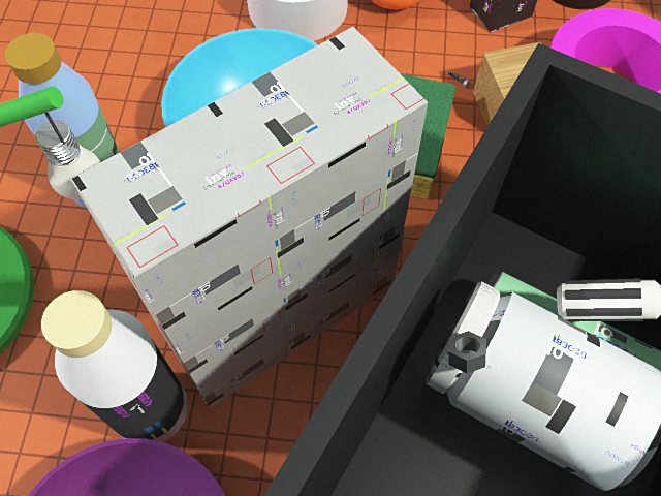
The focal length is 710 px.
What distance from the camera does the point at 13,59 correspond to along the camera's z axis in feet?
1.423

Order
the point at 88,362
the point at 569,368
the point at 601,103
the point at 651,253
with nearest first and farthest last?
the point at 88,362, the point at 569,368, the point at 601,103, the point at 651,253

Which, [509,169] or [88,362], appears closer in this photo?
[88,362]

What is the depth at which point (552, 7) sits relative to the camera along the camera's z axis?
66.0cm

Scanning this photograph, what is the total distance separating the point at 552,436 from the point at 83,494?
0.289m

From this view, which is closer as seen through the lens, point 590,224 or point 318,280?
point 318,280

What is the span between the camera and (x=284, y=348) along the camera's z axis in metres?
0.485

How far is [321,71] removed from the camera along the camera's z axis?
1.141 feet

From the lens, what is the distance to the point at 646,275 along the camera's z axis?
1.687 ft

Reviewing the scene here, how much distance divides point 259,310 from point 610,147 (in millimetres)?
235

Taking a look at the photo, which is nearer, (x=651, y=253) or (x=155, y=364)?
(x=155, y=364)

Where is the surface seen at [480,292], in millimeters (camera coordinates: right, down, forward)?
(86, 26, 405)

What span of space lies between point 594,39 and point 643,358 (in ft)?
0.948

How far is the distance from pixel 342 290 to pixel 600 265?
8.14 inches

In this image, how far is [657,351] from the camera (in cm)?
45.4

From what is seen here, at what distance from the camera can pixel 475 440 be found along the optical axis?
18.63 inches

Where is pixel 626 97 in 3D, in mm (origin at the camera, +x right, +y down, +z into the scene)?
(166, -84, 396)

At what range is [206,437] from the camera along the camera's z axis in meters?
0.477

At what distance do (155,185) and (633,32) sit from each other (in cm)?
45.1

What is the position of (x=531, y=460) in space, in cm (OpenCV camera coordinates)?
(13.3, 14.0, 46.7)

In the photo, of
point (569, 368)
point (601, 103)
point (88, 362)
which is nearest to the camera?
point (88, 362)

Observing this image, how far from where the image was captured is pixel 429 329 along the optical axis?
1.672ft

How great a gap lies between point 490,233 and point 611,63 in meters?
0.209
